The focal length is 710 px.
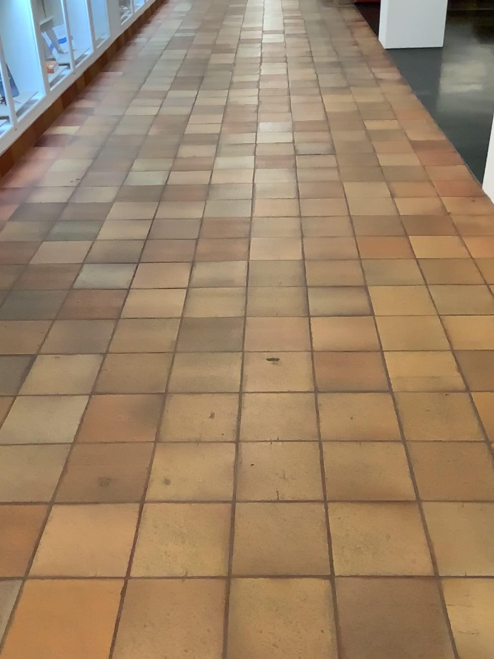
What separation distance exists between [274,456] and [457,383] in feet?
2.32

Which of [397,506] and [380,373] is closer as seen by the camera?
[397,506]

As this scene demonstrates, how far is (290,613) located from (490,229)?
2.36 m

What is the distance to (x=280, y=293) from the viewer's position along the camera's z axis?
294 centimetres

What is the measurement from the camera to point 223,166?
4260 mm

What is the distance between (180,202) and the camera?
3.80 meters

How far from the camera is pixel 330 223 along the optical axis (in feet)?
11.6

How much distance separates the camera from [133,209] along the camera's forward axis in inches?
148

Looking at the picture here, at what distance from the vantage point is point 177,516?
1922 millimetres

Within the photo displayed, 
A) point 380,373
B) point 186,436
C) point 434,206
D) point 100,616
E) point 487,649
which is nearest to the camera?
point 487,649

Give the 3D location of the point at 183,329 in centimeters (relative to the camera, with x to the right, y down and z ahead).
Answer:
(-24, 0, 273)

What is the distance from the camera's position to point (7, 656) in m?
1.59

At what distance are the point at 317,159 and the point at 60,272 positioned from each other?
1.86 meters

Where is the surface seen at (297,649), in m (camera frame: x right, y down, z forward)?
(0.11, 0.70, 1.57)

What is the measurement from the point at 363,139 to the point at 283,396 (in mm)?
2768

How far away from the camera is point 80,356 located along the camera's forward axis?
2.60 metres

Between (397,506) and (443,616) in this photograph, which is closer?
(443,616)

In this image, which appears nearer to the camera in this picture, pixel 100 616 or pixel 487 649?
pixel 487 649

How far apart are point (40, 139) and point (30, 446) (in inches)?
125

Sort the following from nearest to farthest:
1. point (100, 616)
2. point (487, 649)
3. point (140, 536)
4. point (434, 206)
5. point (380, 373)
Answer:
point (487, 649) → point (100, 616) → point (140, 536) → point (380, 373) → point (434, 206)

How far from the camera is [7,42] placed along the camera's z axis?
4.24m

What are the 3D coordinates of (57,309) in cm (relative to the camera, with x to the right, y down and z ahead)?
(-77, -8, 289)

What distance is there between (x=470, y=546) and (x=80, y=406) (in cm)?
128
